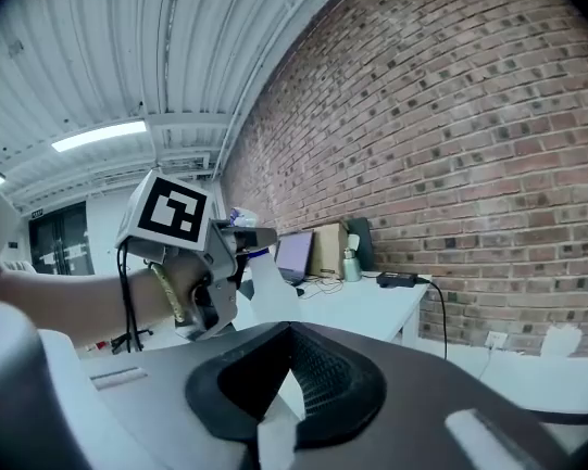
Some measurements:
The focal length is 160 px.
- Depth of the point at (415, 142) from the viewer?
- Looks like 0.53 m.
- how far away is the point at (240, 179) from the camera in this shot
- Close to 2.19 m.
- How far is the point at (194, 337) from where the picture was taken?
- That's 0.14 m.
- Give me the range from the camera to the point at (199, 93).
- The point at (199, 93) sits about 1.43 m away.
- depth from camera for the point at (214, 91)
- Close to 1.48 m.
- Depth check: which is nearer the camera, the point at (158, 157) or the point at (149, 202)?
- It's the point at (149, 202).
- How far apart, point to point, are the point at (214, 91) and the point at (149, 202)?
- Somewhere around 2.34 m.
